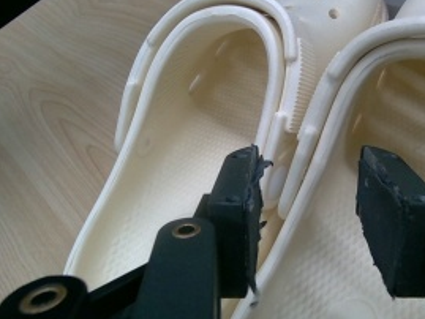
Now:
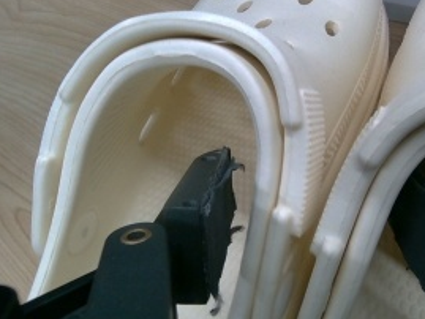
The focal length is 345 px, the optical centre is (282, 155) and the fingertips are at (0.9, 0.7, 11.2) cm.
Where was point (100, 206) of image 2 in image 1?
[159, 127]
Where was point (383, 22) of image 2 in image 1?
[382, 18]
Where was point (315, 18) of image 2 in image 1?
[323, 6]
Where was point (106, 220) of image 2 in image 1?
[161, 140]
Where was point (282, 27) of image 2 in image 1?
[297, 10]
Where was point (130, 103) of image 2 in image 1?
[188, 55]
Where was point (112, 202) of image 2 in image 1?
[167, 129]
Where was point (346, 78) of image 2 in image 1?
[337, 45]
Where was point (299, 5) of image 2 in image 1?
out of view
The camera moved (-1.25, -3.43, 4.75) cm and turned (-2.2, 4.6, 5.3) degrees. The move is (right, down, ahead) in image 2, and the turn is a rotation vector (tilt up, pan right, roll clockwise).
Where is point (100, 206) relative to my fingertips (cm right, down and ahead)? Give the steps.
Same point in image 1: (159, 127)
Lens distortion: small
With the camera's turn undone = (159, 127) rotated by (2.2, -4.6, -5.3) degrees = (124, 126)
Shift in y = 126 − 206 = -80 px
Pixels from centre = 126 − 155 = -29 px
Depth = (focal length × move down − pixels from centre × move ahead) / shift = (345 × (-3.43) − (-29) × 4.75) / (-80) = (-1183.35 − (-137.75)) / (-80) = -1045.6 / (-80) = 13.1 cm
Right of the camera = (x − centre x) × depth / focal length = (100 − 282) × 13.1 / 345 = -6.9 cm
Down from the camera = (y − centre y) × depth / focal length = (206 − 155) × 13.1 / 345 = 1.9 cm
From the fingertips = (right, down, depth) − fingertips = (-6.9, 1.9, 13.1) − (0.9, 0.7, 11.2) = (-7.8, 1.2, 1.9) cm
Is that point where the fingertips would close? no
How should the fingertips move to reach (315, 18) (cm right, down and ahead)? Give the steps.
Same point in image 1: (323, 6)
Lens distortion: small
With the camera's turn undone = (323, 6) rotated by (2.2, -4.6, -5.3) degrees = (281, -11)
Shift in x = 281 − 315 = -34 px
Pixels from centre = 281 − 282 = -1 px
Depth = (focal length × move right − pixels from centre × move ahead) / shift = (345 × (-1.25) − (-1) × 4.75) / (-34) = (-431.25 − (-4.75)) / (-34) = -426.5 / (-34) = 12.5 cm
Right of the camera = (x − centre x) × depth / focal length = (315 − 282) × 12.5 / 345 = 1.2 cm
Down from the camera = (y − centre y) × depth / focal length = (18 − 155) × 12.5 / 345 = -5.0 cm
From the fingertips = (right, down, depth) − fingertips = (1.2, -5.0, 12.5) − (0.9, 0.7, 11.2) = (0.3, -5.7, 1.3) cm
Is that point where the fingertips would close? no
